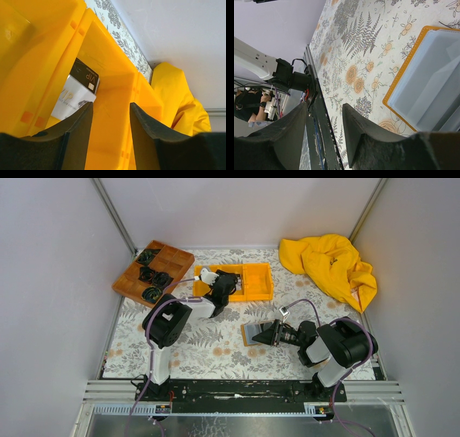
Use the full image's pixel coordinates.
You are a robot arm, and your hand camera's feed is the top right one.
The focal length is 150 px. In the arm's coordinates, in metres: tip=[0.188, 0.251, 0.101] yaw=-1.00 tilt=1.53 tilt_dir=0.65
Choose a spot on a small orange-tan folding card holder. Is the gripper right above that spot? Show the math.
Small orange-tan folding card holder: pixel (427, 78)
Spot straight below the gripper: (396, 121)
Error right in the picture ≈ 0.058 m
Error up in the picture ≈ 0.021 m
Picture right, in the arm's axes = (cos(yaw), sin(yaw)) = (cos(-1.00), sin(-1.00)) = (0.540, -0.841)
Picture up, in the arm's axes = (-sin(yaw), cos(yaw)) = (0.841, 0.540)
Move = error right · picture right + error up · picture up = 0.058 · (0.540, -0.841) + 0.021 · (0.841, 0.540) = (0.049, -0.037) m
New position = tip + move = (0.188, 0.251) + (0.049, -0.037) = (0.237, 0.214) m
Distance to move = √(0.049² + (-0.037)²) = 0.061 m
Lined up (within 0.02 m)? 0.061 ≥ 0.02, so no
